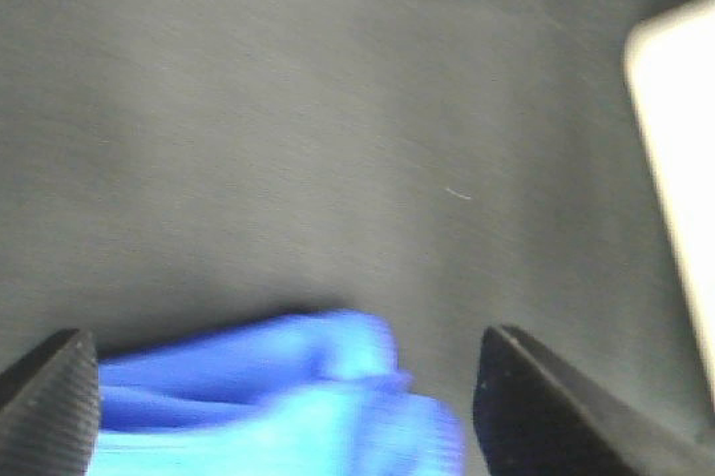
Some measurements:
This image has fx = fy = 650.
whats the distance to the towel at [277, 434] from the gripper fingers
16.9 centimetres from the fingertips.
